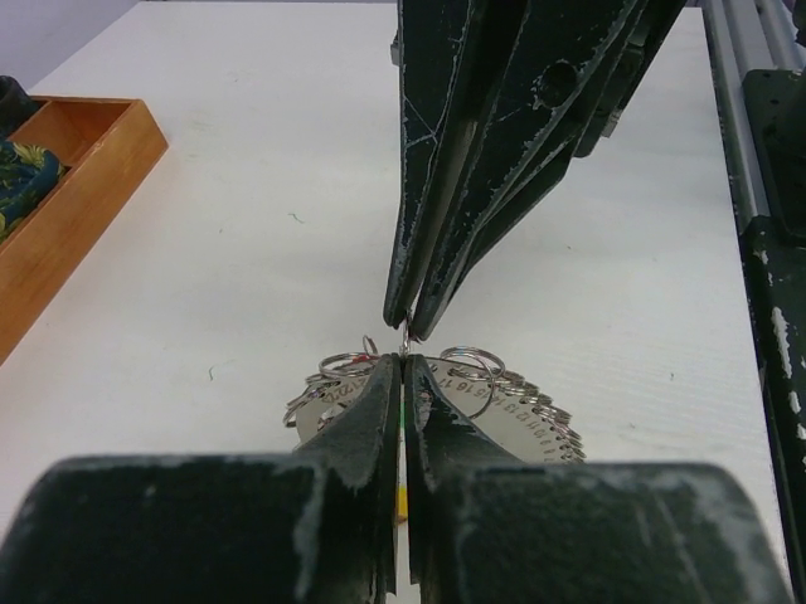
Q: If I wanted my jaws lined up with the orange wooden tray at (x=110, y=144), how far would I slide sideways?
a: 23 cm to the left
b: 23 cm to the right
A: a: 23 cm to the left
Q: The orange wooden tray at (x=110, y=144) is how far from the camera?
a: 16 cm
b: 24 cm
c: 38 cm
A: c: 38 cm
